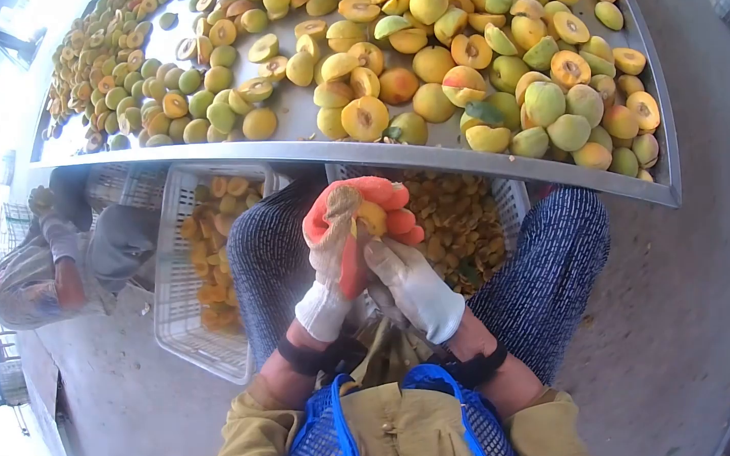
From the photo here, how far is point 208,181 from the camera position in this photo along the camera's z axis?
2.749 feet

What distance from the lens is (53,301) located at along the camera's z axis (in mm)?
463

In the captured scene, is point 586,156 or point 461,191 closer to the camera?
point 586,156

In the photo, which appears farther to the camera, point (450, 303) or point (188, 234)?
point (188, 234)

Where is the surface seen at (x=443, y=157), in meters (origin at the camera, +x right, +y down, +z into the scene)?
(0.096, -0.085, 0.363)

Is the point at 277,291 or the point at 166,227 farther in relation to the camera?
the point at 166,227

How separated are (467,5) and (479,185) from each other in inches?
17.59

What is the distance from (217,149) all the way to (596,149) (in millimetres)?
583

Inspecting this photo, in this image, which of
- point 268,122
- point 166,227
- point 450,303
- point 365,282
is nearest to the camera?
point 450,303

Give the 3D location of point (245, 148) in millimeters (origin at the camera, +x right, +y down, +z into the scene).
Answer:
(-191, -128, 467)

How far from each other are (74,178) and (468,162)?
1.292m

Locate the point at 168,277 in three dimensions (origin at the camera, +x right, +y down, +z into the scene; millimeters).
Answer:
(-537, 140, 731)

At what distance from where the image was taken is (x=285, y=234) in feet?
1.420

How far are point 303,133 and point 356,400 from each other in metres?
0.384

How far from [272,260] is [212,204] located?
21.85 inches

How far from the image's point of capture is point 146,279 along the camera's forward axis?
1.029 metres

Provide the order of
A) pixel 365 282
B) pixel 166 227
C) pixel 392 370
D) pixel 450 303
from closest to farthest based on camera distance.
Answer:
1. pixel 450 303
2. pixel 365 282
3. pixel 392 370
4. pixel 166 227

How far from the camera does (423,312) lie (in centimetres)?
29.9

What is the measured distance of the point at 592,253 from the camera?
279 mm

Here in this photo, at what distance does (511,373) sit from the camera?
29.5 cm

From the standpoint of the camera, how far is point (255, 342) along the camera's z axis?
1.479ft

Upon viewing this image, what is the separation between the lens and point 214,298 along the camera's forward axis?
33.36 inches

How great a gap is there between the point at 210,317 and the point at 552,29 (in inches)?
43.07
